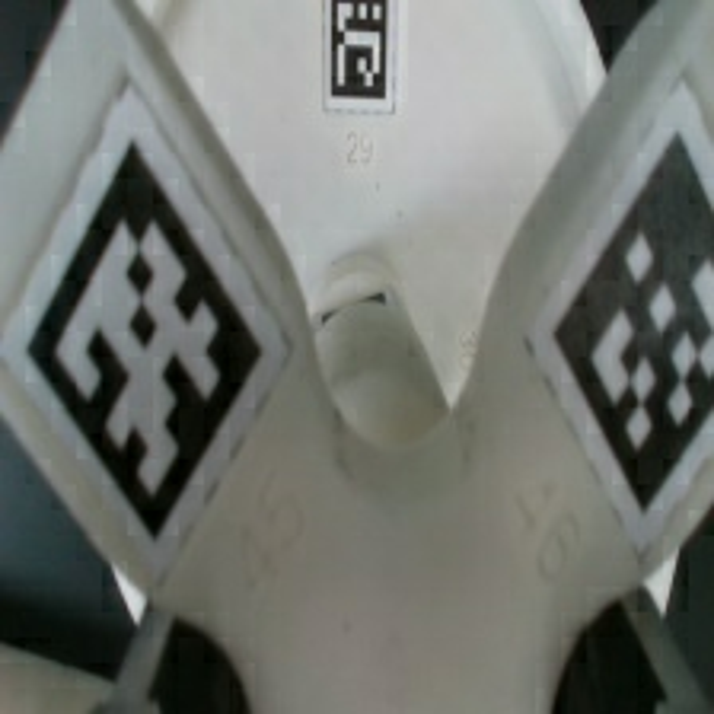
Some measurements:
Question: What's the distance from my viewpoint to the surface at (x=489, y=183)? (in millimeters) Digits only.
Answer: 188

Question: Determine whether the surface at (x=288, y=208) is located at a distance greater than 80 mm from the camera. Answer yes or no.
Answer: yes

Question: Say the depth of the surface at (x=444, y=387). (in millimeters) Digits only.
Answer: 199

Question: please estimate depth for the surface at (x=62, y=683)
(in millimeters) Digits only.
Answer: 198

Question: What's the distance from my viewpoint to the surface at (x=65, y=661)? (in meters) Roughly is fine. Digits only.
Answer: 0.21

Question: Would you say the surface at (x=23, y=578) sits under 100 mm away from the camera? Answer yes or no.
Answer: no

